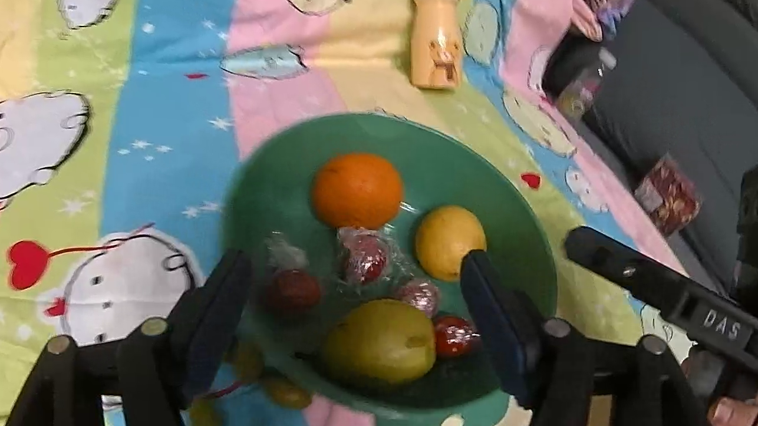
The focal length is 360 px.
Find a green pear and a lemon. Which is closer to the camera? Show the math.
Green pear: at (379, 340), depth ≈ 17.0 cm
Lemon: at (450, 241), depth ≈ 24.5 cm
Depths: 17.0 < 24.5
Closer to the camera: green pear
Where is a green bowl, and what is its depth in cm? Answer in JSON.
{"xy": [529, 248], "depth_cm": 22.9}
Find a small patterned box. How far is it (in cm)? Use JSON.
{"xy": [668, 192], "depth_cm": 46.0}
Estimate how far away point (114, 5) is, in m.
0.306
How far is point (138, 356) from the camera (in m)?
0.058
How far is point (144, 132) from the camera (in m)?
0.287
